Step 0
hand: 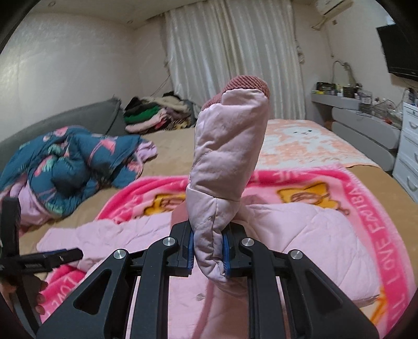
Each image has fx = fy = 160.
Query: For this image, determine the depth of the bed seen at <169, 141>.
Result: The camera is 130 cm from the bed seen at <169, 141>.
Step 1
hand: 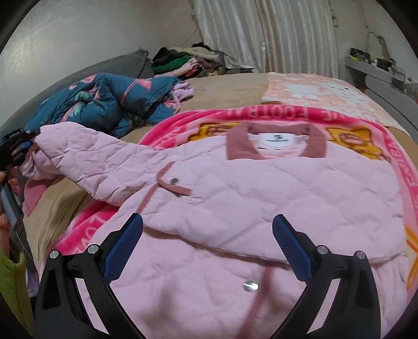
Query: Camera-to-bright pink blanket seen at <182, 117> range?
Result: The depth is 58 cm.
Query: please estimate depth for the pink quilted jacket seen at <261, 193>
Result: Looks like 20 cm.
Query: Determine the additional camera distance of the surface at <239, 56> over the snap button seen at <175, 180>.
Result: By about 176 cm.
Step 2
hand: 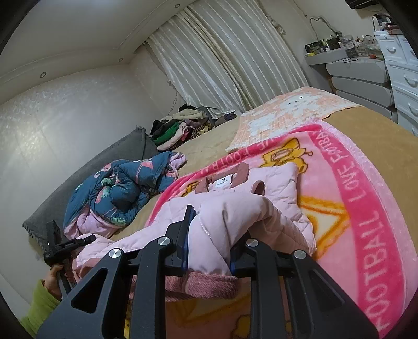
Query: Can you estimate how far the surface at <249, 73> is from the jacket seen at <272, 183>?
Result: Somewhere around 252 cm.
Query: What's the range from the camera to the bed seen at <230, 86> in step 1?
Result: Looks like 96 cm.
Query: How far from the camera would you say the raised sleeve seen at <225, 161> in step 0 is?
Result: Approximately 8 cm.
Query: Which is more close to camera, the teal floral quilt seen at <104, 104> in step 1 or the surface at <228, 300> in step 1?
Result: The surface at <228, 300> in step 1, I think.
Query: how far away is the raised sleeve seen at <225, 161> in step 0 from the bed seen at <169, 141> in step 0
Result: It's about 129 cm.
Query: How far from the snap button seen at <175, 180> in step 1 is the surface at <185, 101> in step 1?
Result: Roughly 77 cm in a straight line.
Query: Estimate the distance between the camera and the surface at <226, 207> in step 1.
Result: 20 cm, roughly.
